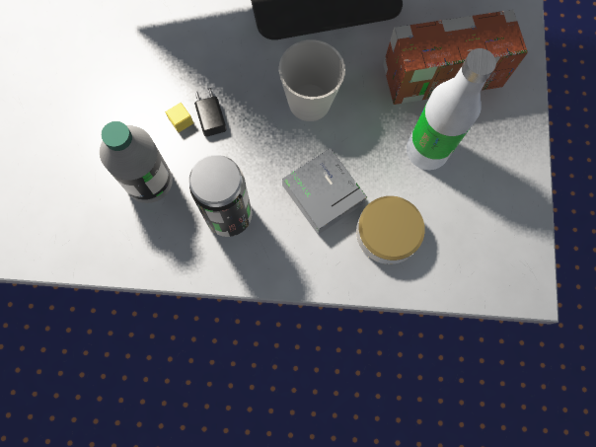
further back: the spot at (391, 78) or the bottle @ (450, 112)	The spot at (391, 78).
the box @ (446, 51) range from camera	0.723 meters.
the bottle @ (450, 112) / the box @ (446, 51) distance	0.135 meters.
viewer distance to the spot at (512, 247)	0.753 meters.
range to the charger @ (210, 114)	0.774 meters.
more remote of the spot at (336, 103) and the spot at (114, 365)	The spot at (114, 365).
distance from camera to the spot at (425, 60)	0.719 meters.
